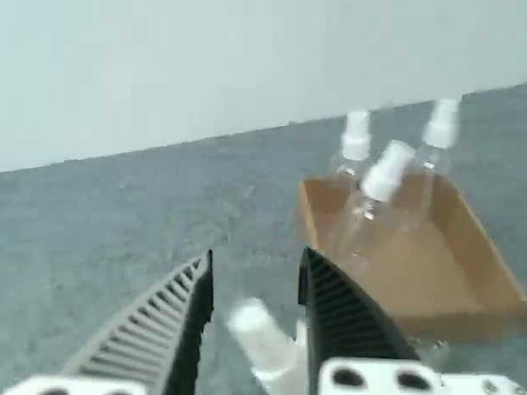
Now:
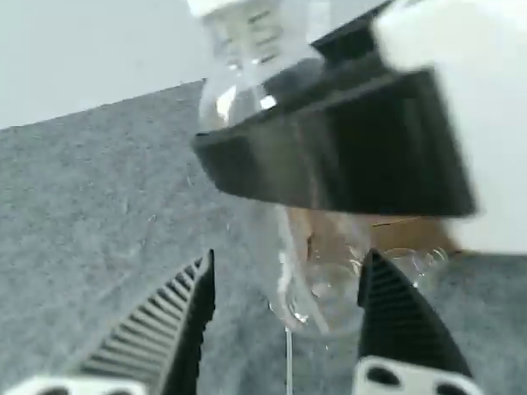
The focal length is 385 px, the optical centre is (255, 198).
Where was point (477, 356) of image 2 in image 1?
out of view
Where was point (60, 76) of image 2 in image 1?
[125, 120]
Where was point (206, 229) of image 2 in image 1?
[240, 286]
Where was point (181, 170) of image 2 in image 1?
[222, 224]
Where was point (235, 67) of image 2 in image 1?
moved
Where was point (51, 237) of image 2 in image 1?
[106, 274]
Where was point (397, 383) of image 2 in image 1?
on the gripper
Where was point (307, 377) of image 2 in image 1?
out of view
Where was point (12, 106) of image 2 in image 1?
[79, 141]
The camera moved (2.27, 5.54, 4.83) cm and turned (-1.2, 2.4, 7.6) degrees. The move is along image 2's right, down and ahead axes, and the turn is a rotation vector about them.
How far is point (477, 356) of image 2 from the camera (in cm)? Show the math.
Same point in image 1: out of view, so can't triangulate
Depth by eye ≈ 24.7 cm
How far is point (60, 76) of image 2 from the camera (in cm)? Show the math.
Same point in image 1: (125, 120)
Lens distortion: small
With the camera's turn undone = (125, 120) rotated by (1.2, -2.4, -7.6) degrees = (96, 130)
Parallax in y = 130 - 76 = 54 px
Pixels from centre = 130 - 198 = -68 px
Depth = (focal length × move down - pixels from centre × move ahead) / parallax = (385 × 5.54 - (-68) × 4.83) / 54 = (2132.9 - (-328.44)) / 54 = 2461.34 / 54 = 45.6 cm
